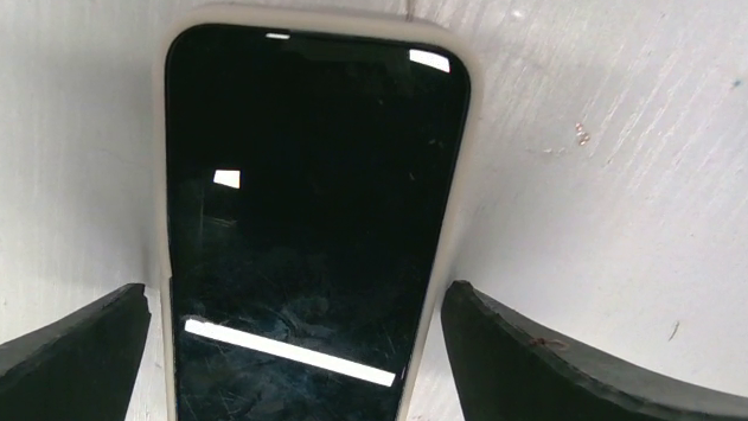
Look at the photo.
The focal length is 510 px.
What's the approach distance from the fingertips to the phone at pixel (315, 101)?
about 1.6 centimetres

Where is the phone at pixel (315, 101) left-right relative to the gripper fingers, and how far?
right by 0.5 centimetres

